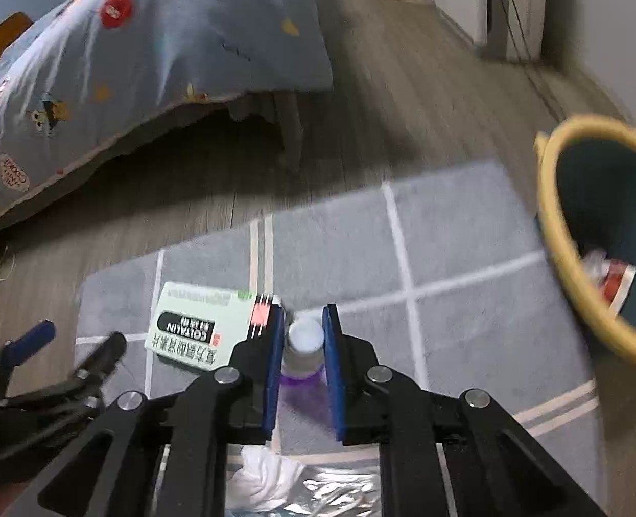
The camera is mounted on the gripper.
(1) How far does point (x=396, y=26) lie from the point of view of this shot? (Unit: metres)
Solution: About 0.868 metres from the camera.
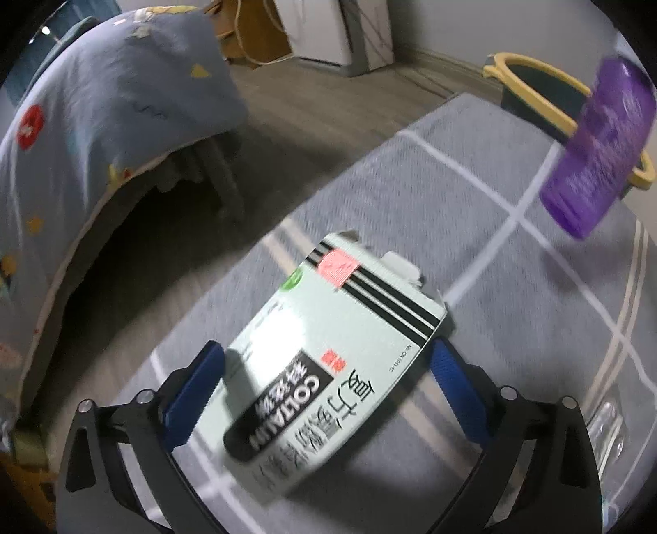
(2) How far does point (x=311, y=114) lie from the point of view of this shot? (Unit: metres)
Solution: About 0.608 metres from the camera.
